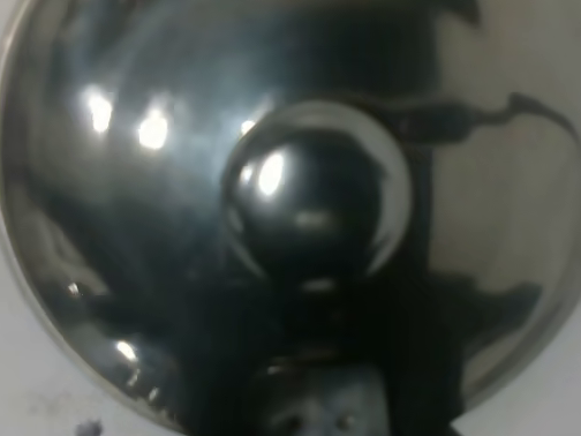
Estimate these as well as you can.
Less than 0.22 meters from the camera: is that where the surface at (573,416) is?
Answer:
nope
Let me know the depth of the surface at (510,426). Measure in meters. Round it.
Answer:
0.32 meters
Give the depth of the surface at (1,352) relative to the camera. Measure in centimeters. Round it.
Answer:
22 centimeters
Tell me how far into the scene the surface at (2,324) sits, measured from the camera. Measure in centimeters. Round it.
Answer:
21 centimeters
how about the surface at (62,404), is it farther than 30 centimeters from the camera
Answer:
nope
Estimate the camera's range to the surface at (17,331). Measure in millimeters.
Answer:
214 millimeters
